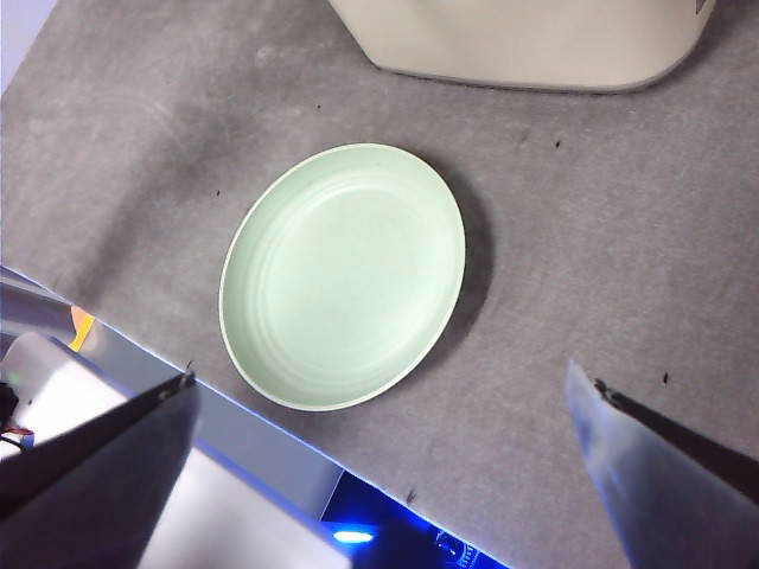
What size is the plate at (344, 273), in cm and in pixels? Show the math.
Real size ≈ 19.7 cm
Opposite edges: (254, 387), (430, 167)
Size in pixels = √((430 - 254)² + (387 - 167)²) = 282 px
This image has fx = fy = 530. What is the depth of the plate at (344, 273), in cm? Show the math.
Distance from the camera = focal length · real size / size in pixels = 530 · 19.7 / 282 = 37.0 cm
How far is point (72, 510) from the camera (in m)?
0.083
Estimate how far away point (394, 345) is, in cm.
36.2
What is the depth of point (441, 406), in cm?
34.2
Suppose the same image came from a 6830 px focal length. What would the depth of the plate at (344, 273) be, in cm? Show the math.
Distance from the camera = focal length · real size / size in pixels = 6830 · 19.7 / 282 = 477.1 cm
